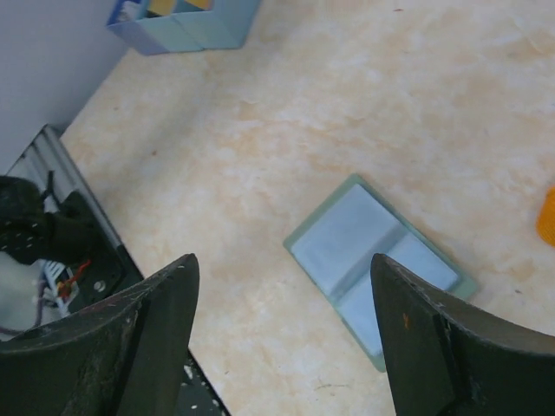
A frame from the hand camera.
Query: Need the camera-distance difference: the point at (108, 242) minus the point at (392, 365).
Result: 16.3 inches.
Query: How far does the point at (405, 100) sit from the point at (75, 113)?
Result: 24.9 inches.
Query: More than 10 inches between the camera and the point at (75, 113)?
Result: Yes.
